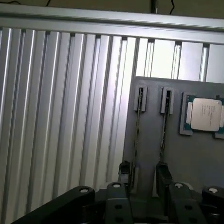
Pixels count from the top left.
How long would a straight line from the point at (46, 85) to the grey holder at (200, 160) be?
About 24.8 centimetres.
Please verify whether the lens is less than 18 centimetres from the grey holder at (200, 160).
No.
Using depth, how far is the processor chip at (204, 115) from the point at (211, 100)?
About 2.2 centimetres.
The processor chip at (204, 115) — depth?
About 24.2 centimetres.
